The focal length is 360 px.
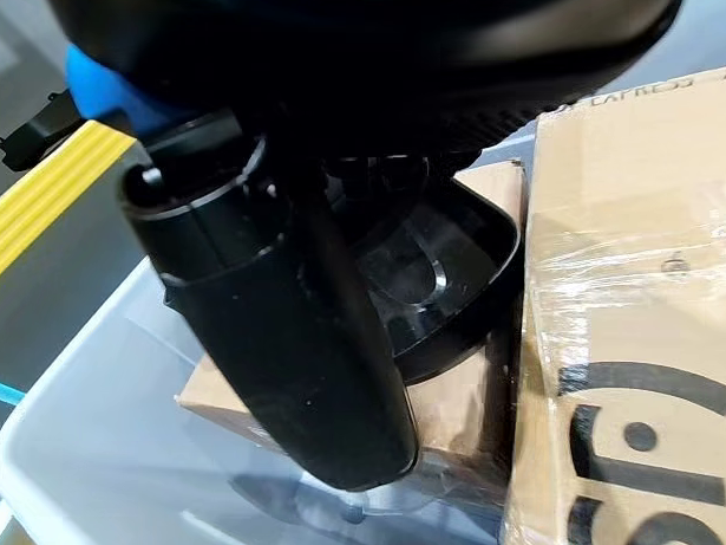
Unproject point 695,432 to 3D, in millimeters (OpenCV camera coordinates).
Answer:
(113, 54, 119)

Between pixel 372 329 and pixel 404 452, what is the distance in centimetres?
4.0

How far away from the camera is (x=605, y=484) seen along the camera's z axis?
123 mm

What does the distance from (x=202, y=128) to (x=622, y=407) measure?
0.534 feet

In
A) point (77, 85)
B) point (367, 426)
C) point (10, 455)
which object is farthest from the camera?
point (10, 455)

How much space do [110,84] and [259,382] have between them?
53mm

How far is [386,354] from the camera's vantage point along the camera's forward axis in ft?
0.275

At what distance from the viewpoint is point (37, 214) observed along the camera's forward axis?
0.408 metres

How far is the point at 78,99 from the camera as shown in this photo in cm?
5.2

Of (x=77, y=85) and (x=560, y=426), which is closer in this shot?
(x=77, y=85)

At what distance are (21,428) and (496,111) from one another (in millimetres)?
360

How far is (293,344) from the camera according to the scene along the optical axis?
66 millimetres

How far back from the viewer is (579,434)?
136 millimetres

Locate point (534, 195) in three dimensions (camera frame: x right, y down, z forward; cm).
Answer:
(10.5, -4.7, 22.0)

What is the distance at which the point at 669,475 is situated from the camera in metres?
0.116

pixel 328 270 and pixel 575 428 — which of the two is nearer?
pixel 328 270

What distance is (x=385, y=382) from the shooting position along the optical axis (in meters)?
0.082

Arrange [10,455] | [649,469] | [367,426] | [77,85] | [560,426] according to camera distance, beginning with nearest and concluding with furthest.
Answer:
1. [77,85]
2. [367,426]
3. [649,469]
4. [560,426]
5. [10,455]

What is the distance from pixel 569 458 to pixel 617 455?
0.016 metres

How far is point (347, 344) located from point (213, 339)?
0.025 m

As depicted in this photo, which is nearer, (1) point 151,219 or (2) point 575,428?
(1) point 151,219

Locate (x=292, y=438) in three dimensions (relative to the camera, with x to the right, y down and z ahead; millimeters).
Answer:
(-16, 37, 79)

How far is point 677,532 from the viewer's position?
0.351 feet
